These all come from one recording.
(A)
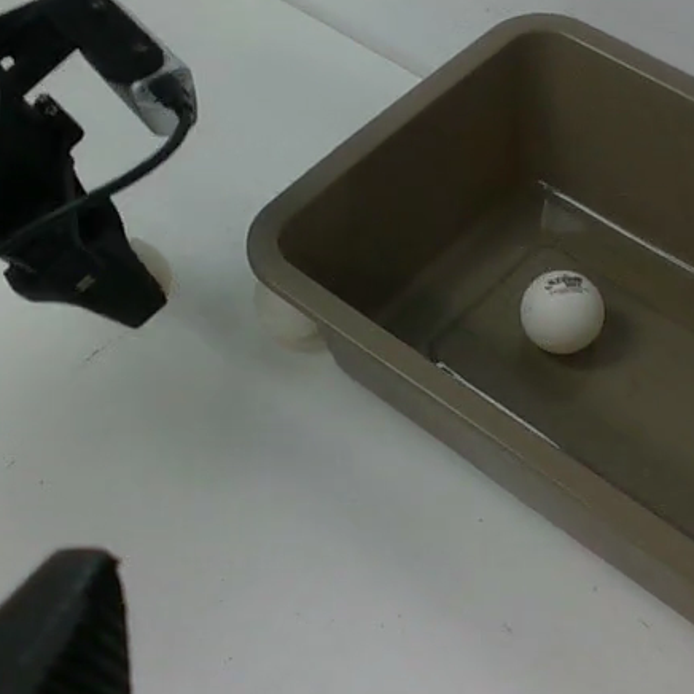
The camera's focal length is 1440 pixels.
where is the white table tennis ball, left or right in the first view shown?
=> Right.
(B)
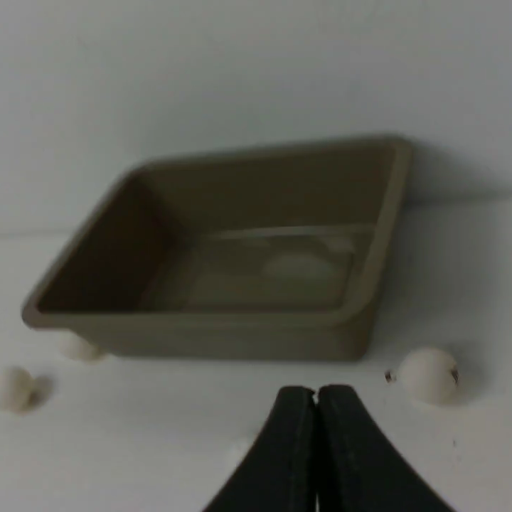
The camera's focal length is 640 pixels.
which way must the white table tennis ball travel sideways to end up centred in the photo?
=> Left.
